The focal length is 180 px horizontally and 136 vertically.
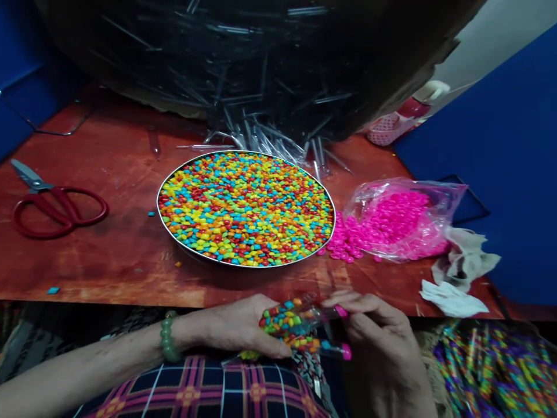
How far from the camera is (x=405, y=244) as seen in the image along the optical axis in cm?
38.3

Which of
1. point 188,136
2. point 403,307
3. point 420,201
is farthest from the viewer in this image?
point 420,201

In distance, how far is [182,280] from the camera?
238 mm

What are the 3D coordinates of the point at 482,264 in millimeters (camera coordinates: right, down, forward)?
(384, 141, 373)

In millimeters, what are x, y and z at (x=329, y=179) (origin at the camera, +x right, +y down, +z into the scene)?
(124, -97, 468)

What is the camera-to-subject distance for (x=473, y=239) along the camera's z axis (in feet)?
1.28

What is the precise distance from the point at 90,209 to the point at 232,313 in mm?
282

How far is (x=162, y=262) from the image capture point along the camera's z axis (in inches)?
9.51

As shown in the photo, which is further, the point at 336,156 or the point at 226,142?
the point at 336,156

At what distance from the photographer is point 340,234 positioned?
358mm

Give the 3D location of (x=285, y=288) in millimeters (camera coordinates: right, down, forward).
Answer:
(10, 163, 276)

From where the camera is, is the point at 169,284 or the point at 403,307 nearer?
the point at 169,284

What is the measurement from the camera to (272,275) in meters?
0.28

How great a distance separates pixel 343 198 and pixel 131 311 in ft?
1.76

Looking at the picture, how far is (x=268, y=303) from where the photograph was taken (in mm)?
205

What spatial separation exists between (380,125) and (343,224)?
1.619 ft

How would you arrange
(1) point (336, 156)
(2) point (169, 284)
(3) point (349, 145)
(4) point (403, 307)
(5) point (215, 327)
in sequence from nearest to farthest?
(5) point (215, 327)
(2) point (169, 284)
(4) point (403, 307)
(1) point (336, 156)
(3) point (349, 145)

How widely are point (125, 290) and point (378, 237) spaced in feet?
1.45

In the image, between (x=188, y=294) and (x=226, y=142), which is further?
(x=226, y=142)

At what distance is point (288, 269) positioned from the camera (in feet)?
0.97

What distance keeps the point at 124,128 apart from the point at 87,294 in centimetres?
40.0

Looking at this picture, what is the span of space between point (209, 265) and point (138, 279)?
0.301ft

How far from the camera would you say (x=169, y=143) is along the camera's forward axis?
372 millimetres
